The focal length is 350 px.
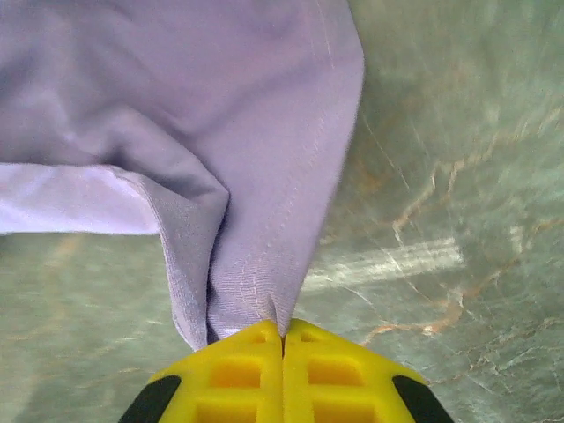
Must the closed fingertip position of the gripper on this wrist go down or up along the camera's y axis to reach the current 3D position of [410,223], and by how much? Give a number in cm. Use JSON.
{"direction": "up", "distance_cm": 2.7}

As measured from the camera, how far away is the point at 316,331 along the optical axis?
83 millimetres

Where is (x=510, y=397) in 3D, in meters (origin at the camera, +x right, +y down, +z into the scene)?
(0.129, 0.108, 0.195)

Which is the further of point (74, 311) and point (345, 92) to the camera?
point (74, 311)

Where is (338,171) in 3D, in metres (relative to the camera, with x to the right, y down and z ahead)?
(0.026, -0.018, 0.167)

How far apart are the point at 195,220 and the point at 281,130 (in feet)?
0.218

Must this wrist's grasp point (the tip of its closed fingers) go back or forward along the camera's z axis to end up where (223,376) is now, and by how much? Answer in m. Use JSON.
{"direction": "back", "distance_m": 0.022}

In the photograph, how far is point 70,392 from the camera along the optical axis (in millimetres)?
308

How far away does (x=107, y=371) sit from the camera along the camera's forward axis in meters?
0.286

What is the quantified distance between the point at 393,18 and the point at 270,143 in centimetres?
8.3

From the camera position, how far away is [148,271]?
0.241 meters

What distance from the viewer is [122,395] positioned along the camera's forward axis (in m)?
0.289

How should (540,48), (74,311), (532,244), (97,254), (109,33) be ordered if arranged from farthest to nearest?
(74,311) > (97,254) > (109,33) > (532,244) > (540,48)

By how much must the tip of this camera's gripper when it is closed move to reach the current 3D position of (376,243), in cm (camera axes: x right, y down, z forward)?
(5.0, -1.6, 9.7)

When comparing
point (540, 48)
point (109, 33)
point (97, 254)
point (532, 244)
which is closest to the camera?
point (540, 48)

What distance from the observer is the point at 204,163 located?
7.92 inches

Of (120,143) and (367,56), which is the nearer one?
(367,56)

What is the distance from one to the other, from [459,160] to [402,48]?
2.37 inches

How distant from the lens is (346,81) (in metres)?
0.166

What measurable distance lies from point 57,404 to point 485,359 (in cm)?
36.2

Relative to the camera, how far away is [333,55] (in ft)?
0.546

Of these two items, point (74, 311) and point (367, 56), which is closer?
point (367, 56)

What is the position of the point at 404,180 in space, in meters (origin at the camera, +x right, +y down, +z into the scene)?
(0.061, -0.015, 0.176)

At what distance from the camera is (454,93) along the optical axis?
0.522ft

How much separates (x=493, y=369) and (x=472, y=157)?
0.401ft

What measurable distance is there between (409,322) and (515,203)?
0.281 ft

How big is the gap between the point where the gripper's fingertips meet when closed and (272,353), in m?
0.023
